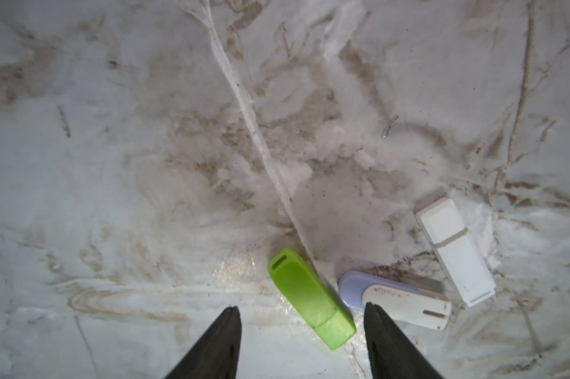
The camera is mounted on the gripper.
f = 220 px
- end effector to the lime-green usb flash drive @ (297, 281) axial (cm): 1.9
